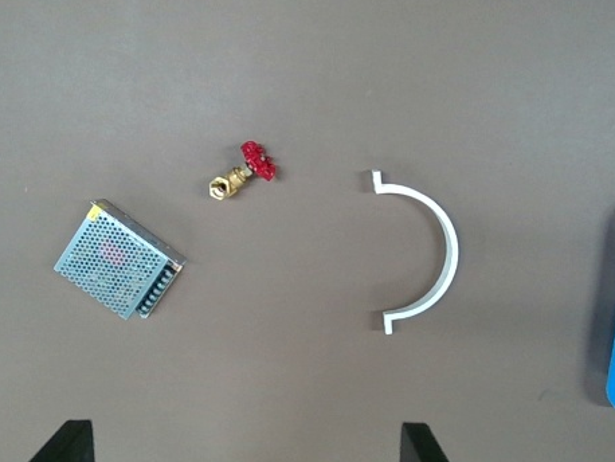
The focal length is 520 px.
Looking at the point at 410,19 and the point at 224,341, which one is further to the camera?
the point at 224,341

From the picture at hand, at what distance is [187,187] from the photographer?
0.633 meters

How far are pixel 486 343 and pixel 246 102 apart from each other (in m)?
0.418

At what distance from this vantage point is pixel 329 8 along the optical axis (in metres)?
0.596

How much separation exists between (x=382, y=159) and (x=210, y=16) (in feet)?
0.842

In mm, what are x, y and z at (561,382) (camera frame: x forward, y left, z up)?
(665, -322, -192)

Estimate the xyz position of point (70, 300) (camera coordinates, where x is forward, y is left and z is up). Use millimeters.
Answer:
(659, 309, -90)

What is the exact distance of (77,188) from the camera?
634mm

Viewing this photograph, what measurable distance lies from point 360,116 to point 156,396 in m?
0.448

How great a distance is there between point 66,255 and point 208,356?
0.220 metres

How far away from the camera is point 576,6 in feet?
1.941

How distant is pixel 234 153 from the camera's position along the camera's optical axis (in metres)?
0.625

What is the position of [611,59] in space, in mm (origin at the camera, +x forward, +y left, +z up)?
(600, -336, 189)

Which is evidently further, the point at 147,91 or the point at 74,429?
the point at 147,91

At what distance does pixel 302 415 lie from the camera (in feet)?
2.232

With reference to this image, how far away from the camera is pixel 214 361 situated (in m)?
0.670

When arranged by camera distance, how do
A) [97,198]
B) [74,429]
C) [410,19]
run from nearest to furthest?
[74,429] < [410,19] < [97,198]

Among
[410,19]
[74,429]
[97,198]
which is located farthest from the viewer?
[97,198]

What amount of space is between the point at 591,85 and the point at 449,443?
1.540 ft

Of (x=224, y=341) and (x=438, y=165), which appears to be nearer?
(x=438, y=165)

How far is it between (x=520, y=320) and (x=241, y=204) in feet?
1.225

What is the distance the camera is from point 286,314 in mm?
657

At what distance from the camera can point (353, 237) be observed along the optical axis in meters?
0.639
